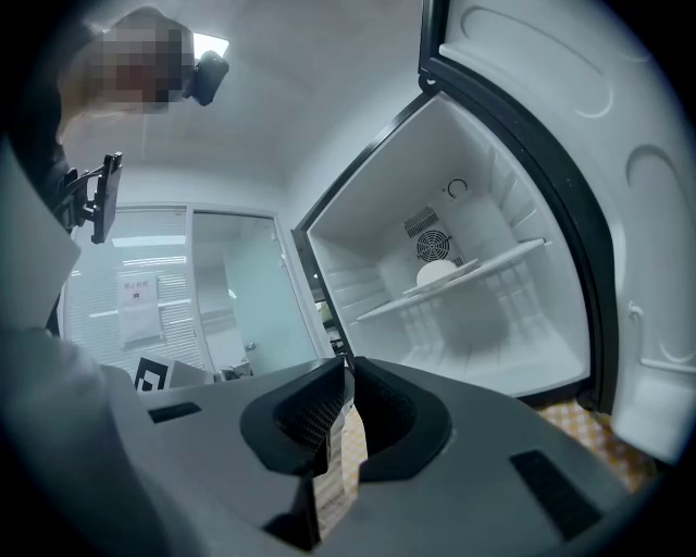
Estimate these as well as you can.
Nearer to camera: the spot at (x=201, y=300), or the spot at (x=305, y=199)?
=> The spot at (x=201, y=300).
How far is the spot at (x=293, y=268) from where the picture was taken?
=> 1.70 m.
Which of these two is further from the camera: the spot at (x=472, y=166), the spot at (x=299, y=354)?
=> The spot at (x=299, y=354).
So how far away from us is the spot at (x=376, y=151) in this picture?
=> 0.22 m.
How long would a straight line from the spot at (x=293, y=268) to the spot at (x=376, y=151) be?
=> 1.61 m.
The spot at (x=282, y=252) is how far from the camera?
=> 1.73 m.
